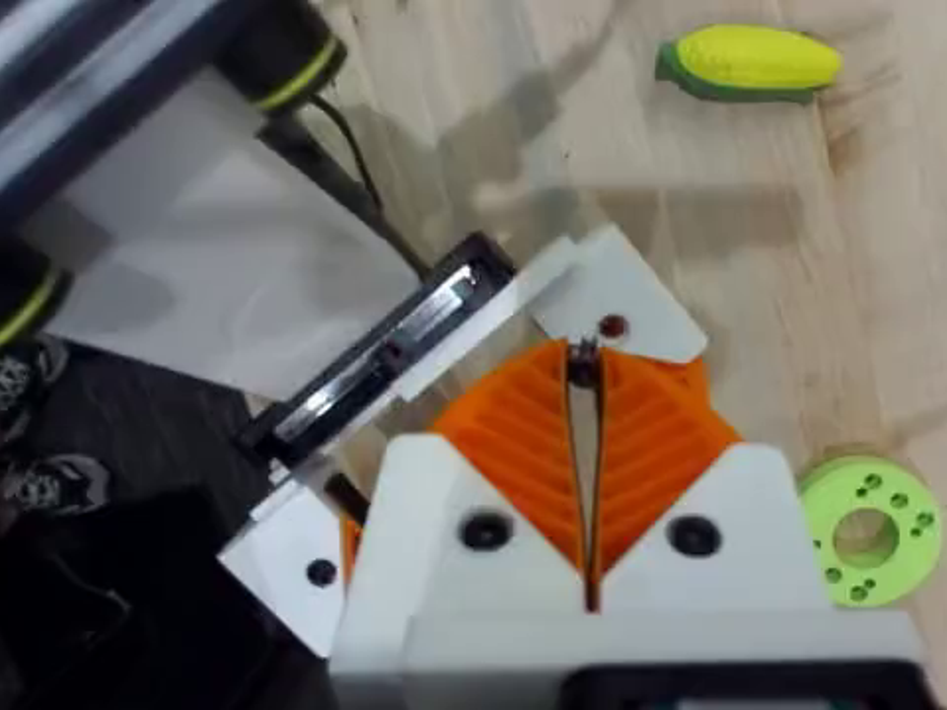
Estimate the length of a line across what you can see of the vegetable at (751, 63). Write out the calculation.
Physical size ≈ 9.4 cm
Edge pixels: (655, 61), (841, 65)
Apparent size = sqrt((841 - 655)^2 + (65 - 61)^2) = 186 px
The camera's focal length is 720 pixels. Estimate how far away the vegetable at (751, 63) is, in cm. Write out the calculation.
Distance from the camera = focal length * physical size / apparent size = 720 * 9.4 / 186 = 36.4 cm
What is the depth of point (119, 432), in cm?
133.7
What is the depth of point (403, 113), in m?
0.392
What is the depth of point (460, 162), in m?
0.396
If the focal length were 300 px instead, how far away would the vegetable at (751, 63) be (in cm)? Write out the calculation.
Distance from the camera = focal length * physical size / apparent size = 300 * 9.4 / 186 = 15.2 cm
